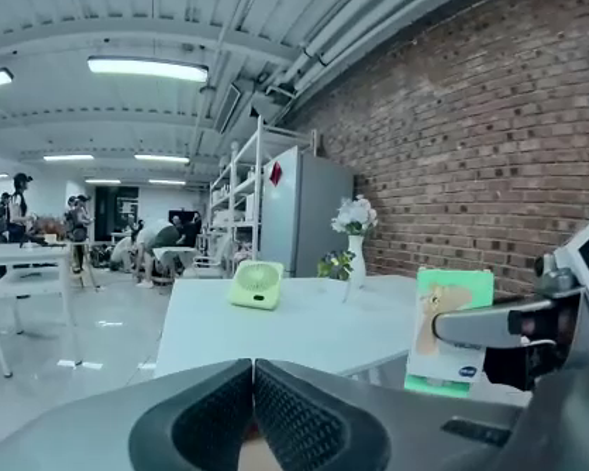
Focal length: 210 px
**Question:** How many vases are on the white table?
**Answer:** One vase.

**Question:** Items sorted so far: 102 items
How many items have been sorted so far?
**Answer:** 102 items

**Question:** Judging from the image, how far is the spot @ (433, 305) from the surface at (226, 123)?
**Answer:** 3.40 m.

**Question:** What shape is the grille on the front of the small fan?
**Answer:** The grille on the fan is round.

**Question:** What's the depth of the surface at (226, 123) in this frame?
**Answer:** 2.89 m.

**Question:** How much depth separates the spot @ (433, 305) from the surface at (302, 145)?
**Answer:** 1.95 m.

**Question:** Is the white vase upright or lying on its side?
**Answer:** The white vase is standing upright.

